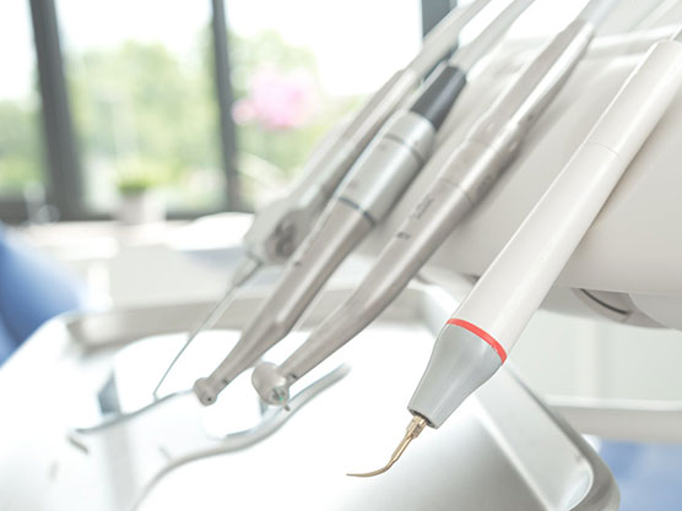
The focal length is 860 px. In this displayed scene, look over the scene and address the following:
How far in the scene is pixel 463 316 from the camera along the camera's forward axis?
8.5 inches

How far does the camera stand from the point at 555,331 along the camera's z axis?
640 millimetres

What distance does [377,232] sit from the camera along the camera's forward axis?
315 millimetres

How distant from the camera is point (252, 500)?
11.0 inches

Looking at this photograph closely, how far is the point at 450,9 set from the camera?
6.36ft

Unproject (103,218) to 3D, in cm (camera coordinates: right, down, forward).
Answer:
(-66, -10, 238)

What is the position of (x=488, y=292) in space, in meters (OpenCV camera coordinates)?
(0.04, 0.01, 0.22)

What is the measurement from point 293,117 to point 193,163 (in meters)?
0.38

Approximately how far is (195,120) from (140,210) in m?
0.29

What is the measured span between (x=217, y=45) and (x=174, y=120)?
26cm

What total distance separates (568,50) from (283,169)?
1.98m

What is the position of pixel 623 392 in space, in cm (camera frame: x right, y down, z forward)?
(49, 24, 151)

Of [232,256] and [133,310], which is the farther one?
[232,256]

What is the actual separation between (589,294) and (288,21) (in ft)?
6.54

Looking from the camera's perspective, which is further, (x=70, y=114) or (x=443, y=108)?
(x=70, y=114)

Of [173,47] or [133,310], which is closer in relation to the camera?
[133,310]

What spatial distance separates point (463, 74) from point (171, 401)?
7.1 inches

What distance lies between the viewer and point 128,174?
221 centimetres

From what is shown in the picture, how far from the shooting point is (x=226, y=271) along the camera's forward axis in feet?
5.55

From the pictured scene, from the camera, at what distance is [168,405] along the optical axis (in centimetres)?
36

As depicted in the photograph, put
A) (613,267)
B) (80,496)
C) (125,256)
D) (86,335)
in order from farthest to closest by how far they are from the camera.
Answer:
(125,256), (86,335), (80,496), (613,267)

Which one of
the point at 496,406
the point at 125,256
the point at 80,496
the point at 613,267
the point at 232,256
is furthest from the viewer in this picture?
the point at 125,256

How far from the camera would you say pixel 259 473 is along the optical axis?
299mm
